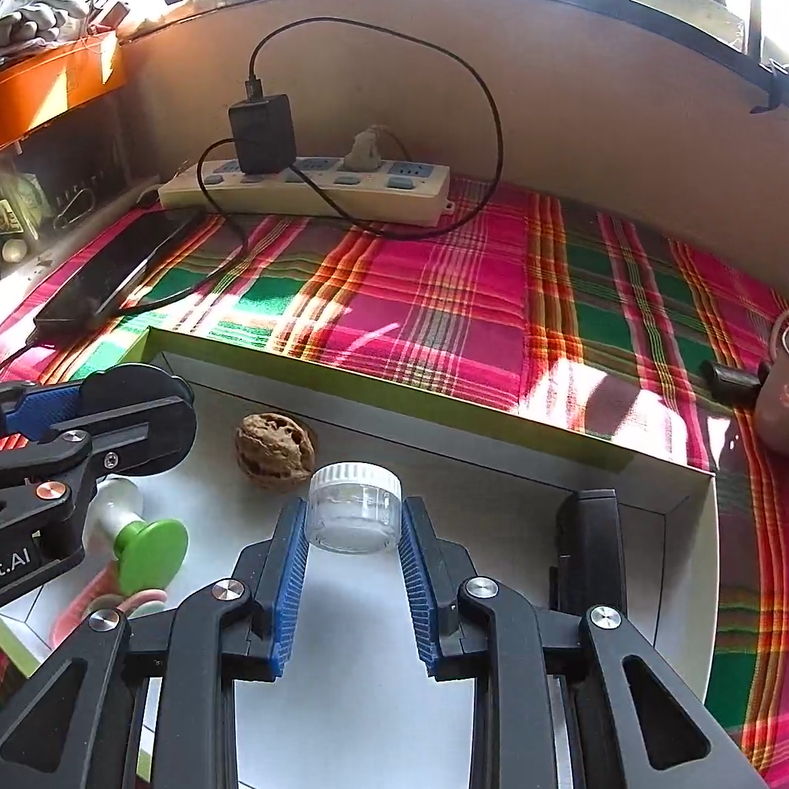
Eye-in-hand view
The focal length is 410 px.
toward the walnut, the camera-relative depth direction for the power strip: closer
the on-screen vertical direction for getting the power strip to the walnut is down
In this photo, the way the power strip must go, left or right, to reach the walnut is left.
